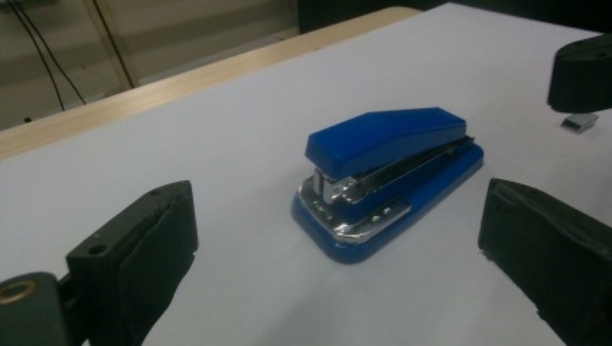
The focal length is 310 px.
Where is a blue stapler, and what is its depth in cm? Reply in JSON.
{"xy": [394, 157], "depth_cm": 16.4}
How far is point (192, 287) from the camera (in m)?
0.157
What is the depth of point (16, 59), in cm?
99.0
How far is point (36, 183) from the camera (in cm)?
21.6
